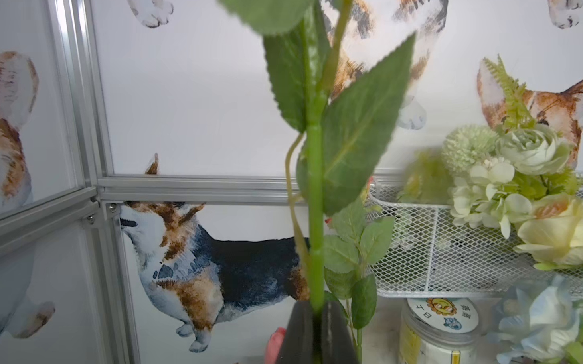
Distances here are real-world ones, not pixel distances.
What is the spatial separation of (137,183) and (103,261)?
133mm

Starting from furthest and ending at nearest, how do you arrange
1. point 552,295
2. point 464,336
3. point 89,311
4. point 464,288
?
point 89,311
point 464,288
point 464,336
point 552,295

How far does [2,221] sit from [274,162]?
29.5 cm

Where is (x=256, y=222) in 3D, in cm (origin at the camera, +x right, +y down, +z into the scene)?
(-5.3, 5.9, 44.5)

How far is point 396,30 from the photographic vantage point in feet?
1.159

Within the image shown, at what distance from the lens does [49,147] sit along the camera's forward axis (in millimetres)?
368

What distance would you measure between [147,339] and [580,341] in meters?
0.594

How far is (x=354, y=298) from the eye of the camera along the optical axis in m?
0.270

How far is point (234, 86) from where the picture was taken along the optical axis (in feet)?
1.286

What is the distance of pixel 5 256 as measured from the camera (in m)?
0.324

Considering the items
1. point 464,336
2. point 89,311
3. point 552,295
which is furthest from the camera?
point 89,311

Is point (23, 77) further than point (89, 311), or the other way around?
point (89, 311)

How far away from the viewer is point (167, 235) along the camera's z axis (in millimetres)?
460

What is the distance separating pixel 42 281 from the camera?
36.8cm

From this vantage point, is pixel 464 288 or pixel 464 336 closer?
pixel 464 336

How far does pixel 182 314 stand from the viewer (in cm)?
49.8

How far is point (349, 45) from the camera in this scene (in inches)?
14.32

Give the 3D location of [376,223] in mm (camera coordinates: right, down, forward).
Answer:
(91, 41, 279)

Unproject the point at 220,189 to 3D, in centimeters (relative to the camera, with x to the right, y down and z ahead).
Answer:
(-10.1, 0.8, 40.4)

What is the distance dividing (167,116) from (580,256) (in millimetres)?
494

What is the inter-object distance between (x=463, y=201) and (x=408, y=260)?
0.280 ft

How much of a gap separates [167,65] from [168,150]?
0.114 m

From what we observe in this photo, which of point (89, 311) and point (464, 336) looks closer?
point (464, 336)
